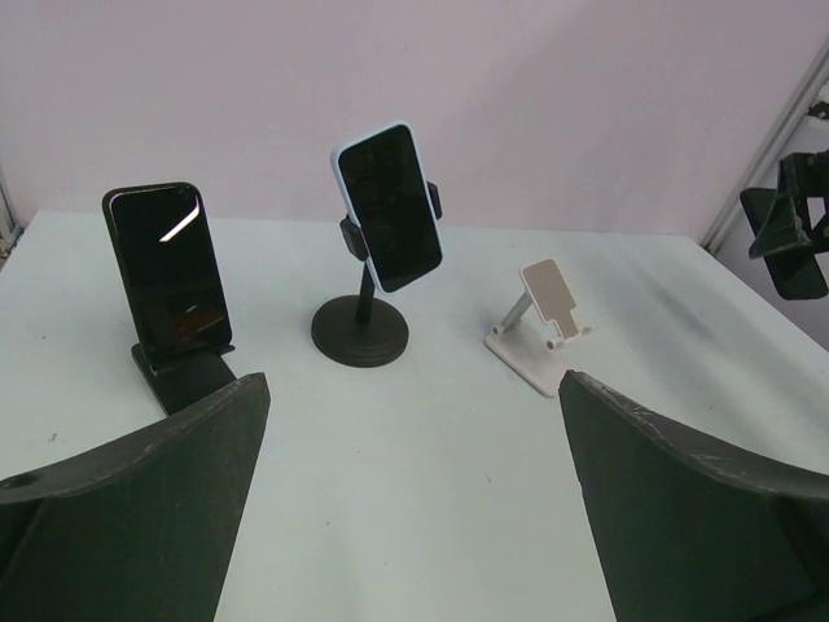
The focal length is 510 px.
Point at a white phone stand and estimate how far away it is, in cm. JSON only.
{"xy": [513, 342], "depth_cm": 63.2}
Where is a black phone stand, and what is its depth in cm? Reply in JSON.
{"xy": [358, 331], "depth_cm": 57.3}
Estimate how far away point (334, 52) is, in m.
0.62
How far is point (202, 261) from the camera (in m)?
0.43
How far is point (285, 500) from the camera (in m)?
0.41
